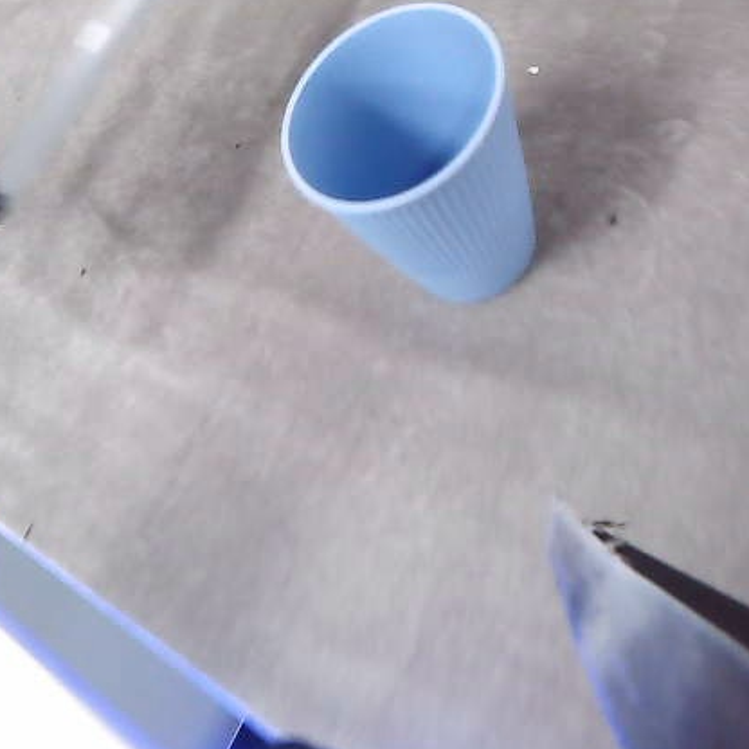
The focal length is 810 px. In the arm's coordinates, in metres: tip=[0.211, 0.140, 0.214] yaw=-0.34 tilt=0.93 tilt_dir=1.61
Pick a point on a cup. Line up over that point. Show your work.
Cup: pixel (398, 132)
Going straight down, the gripper lands at: (524, 678)
Error right in the picture ≈ -0.012 m
Error up in the picture ≈ 0.213 m
Picture right, in the arm's axes = (cos(yaw), sin(yaw)) = (cos(-0.34), sin(-0.34)) = (0.943, -0.333)
Picture up, in the arm's axes = (-sin(yaw), cos(yaw)) = (0.333, 0.943)
Move = error right * picture right + error up * picture up = -0.012 * (0.943, -0.333) + 0.213 * (0.333, 0.943) = (0.060, 0.205) m
Goal = tip + move = (0.211, 0.140) + (0.060, 0.205) = (0.271, 0.345) m
Length of the move = sqrt(0.060^2 + 0.205^2) = 0.214 m
Lined up to begin with (within 0.02 m)? 0.214 >= 0.02, so no
